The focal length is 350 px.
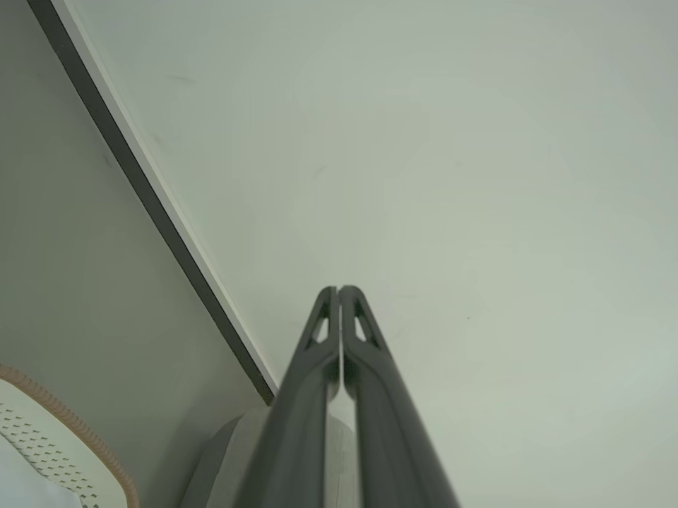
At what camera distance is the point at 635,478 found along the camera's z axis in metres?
1.043

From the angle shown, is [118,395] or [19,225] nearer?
[19,225]

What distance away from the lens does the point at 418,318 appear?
0.789m

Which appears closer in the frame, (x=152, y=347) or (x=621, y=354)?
(x=152, y=347)

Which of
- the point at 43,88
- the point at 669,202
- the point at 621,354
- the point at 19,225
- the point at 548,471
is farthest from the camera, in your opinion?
the point at 548,471

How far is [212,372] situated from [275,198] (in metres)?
0.452

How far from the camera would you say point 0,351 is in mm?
404

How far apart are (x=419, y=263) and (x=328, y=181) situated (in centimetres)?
25.2

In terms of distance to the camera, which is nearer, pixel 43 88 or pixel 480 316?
pixel 43 88

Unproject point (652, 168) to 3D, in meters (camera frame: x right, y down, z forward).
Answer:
(0.537, -0.146, 0.585)

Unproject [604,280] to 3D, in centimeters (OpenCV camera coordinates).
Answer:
(54.5, 5.4, 70.0)

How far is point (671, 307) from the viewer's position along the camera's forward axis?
718 mm

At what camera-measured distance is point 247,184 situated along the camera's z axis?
663mm

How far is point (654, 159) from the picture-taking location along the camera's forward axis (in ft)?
1.892

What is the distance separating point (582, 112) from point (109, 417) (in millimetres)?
905

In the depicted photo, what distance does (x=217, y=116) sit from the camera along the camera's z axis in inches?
23.76

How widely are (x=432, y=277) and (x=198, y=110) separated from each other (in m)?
0.551

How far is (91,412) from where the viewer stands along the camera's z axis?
50.2cm

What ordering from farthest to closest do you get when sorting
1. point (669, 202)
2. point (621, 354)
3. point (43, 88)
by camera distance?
1. point (621, 354)
2. point (669, 202)
3. point (43, 88)

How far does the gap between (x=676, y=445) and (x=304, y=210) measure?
127.0 cm

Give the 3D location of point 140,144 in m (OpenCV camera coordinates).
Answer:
(-0.366, -0.203, 0.629)

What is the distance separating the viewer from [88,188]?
0.585 m

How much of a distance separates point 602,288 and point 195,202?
85.4cm
